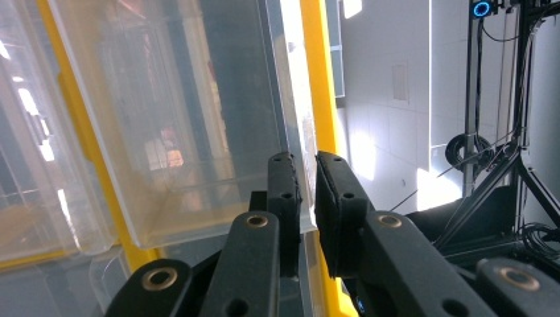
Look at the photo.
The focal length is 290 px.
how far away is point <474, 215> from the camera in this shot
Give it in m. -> ~1.29 m
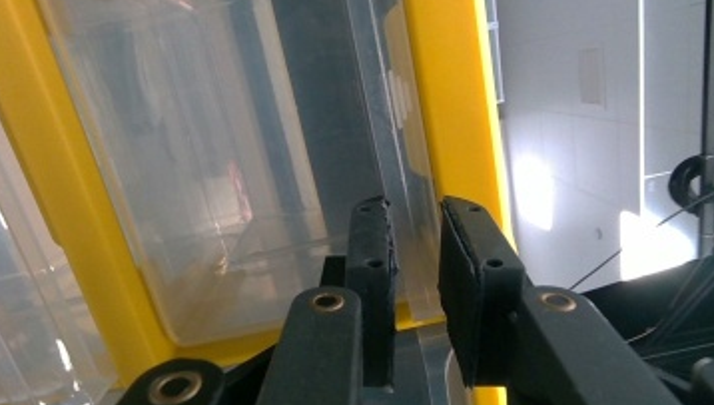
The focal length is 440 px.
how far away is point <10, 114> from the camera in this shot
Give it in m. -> ~0.09 m
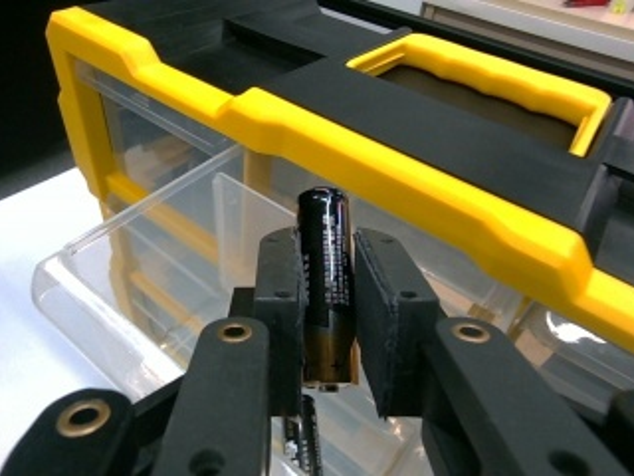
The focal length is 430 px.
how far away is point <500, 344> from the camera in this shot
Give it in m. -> ~0.07 m
